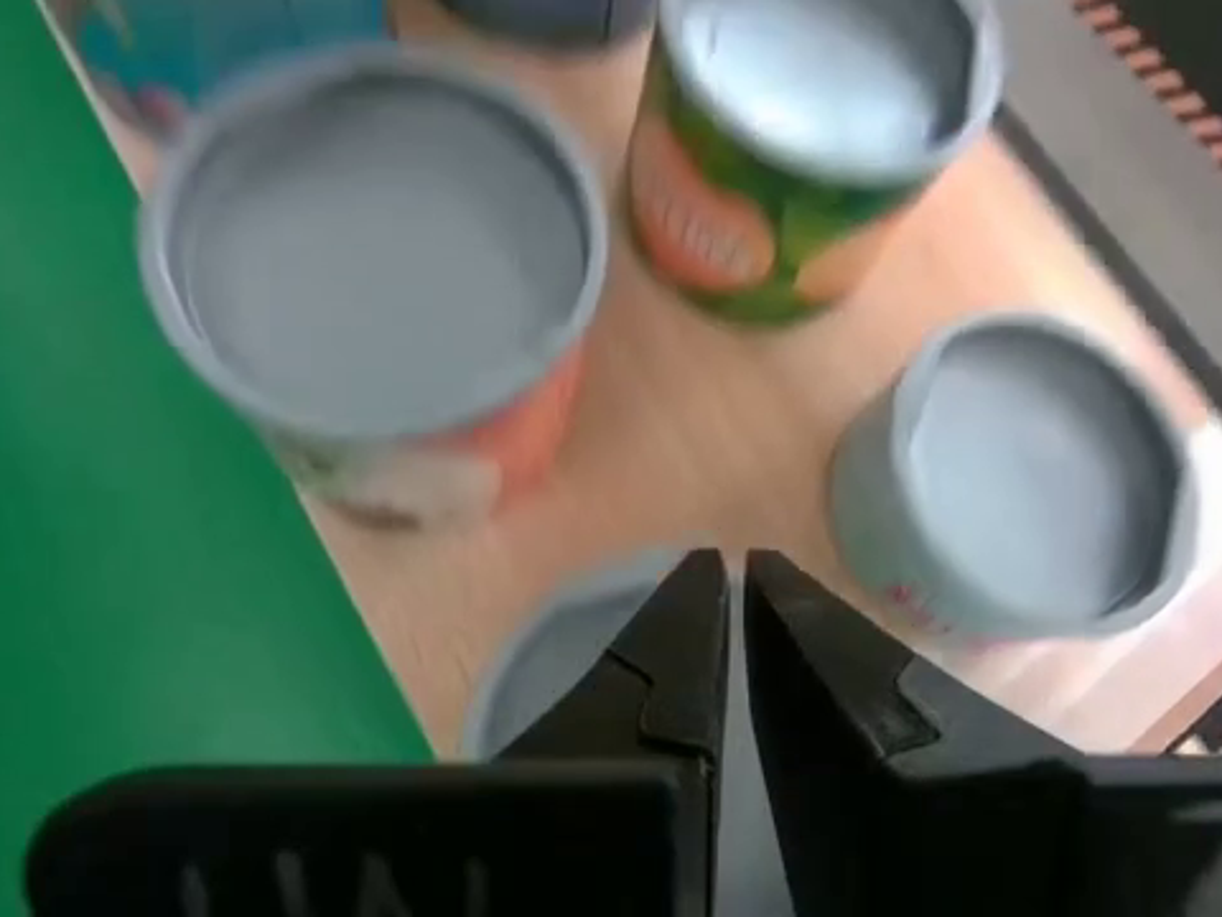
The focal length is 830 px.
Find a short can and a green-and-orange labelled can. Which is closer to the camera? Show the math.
Short can: at (375, 233), depth: about 13.1 cm
Green-and-orange labelled can: at (821, 100), depth: about 15.3 cm
Depths: 13.1 < 15.3
Closer to the camera: short can
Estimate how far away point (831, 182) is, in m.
0.143
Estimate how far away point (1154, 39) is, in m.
1.686
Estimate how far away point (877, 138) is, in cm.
15.2
